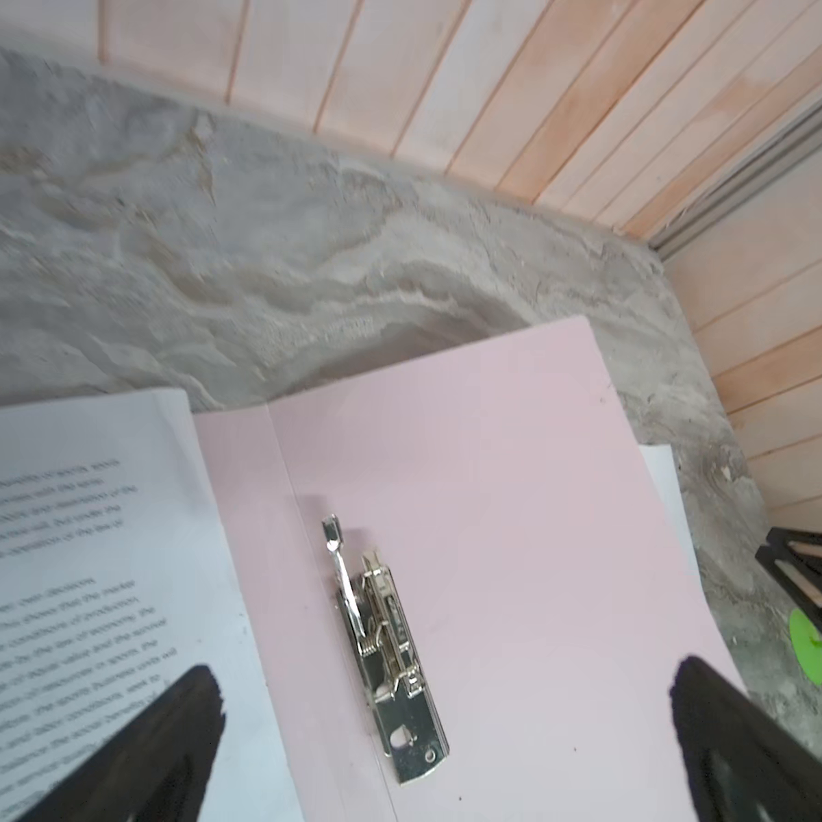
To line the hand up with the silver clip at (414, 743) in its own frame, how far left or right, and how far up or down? Left 14 mm and down 157 mm
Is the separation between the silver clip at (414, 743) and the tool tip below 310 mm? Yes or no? Yes
